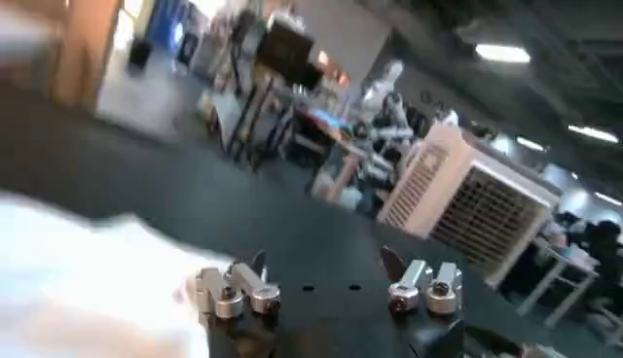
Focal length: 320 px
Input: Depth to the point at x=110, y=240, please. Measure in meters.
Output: About 0.288 meters from the camera.
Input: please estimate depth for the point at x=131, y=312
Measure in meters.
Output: About 0.234 meters.
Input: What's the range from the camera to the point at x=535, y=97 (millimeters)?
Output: Close to 6358 millimeters.
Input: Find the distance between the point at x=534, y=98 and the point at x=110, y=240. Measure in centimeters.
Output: roughly 785.3 centimeters
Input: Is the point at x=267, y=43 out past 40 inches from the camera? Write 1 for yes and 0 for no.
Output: 1
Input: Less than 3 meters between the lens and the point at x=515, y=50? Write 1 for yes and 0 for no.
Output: 0
